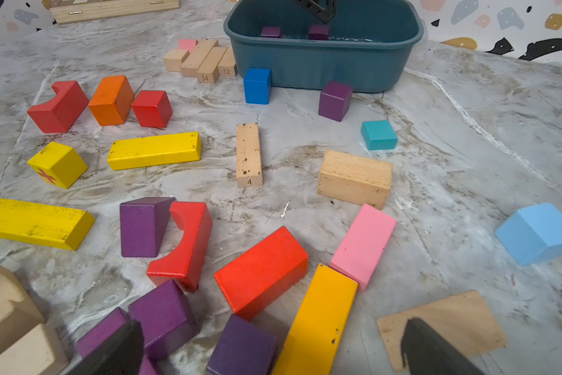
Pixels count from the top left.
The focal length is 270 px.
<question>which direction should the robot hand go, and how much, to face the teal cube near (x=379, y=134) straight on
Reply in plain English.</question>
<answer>The lateral and vertical move bringing the gripper in line with the teal cube near (x=379, y=134) is 4 inches to the right and 0 inches up.</answer>
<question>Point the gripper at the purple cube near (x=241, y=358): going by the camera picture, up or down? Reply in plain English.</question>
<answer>Aiming the end effector at the purple cube near (x=241, y=358) requires, in the camera image, a move down.</answer>
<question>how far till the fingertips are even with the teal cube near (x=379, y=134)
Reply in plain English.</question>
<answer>Along the tool axis, the teal cube near (x=379, y=134) sits beyond the tool tip by 8 inches.</answer>
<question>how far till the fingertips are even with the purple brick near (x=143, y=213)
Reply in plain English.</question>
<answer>Looking down the gripper's axis, the fingertips are behind the purple brick near (x=143, y=213) by 5 inches.</answer>
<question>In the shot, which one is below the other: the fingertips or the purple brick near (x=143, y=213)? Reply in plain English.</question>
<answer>The fingertips appear below the purple brick near (x=143, y=213) in the shot.</answer>
